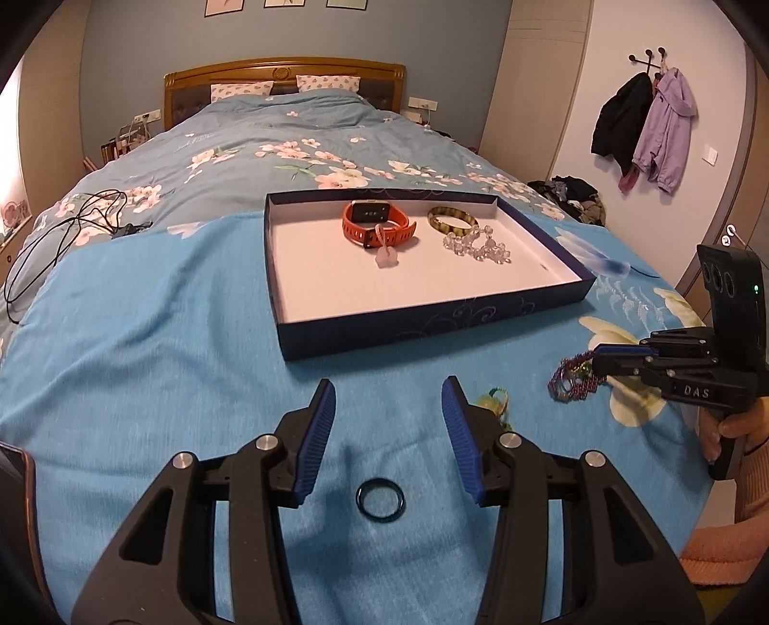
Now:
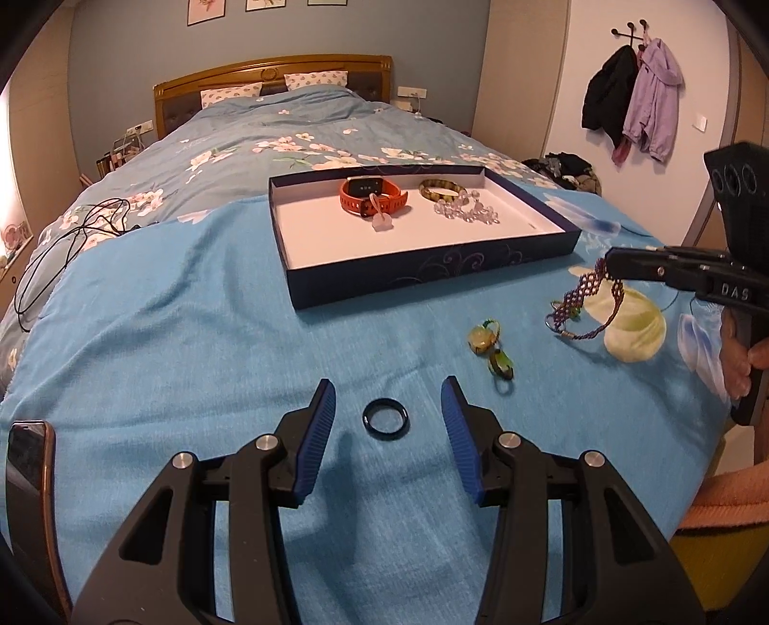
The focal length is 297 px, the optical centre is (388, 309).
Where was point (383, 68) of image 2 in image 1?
[396, 77]
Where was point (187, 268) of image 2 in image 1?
[170, 296]
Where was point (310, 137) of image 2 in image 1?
[316, 143]
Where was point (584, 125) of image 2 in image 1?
[594, 150]
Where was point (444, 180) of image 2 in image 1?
[454, 208]
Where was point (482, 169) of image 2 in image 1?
[495, 199]
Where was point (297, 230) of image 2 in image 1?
[293, 259]
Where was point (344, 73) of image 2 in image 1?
[356, 79]
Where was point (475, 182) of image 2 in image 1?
[486, 212]
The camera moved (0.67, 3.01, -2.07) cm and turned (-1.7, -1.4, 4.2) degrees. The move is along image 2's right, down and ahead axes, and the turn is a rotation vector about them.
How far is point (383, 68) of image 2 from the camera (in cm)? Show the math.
In image 1: (396, 77)
Lens distortion: too large to triangulate
Depth by eye: about 168.7 cm
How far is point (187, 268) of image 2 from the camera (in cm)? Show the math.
In image 1: (170, 296)
Lens distortion: too large to triangulate
Depth by eye: about 20.4 cm
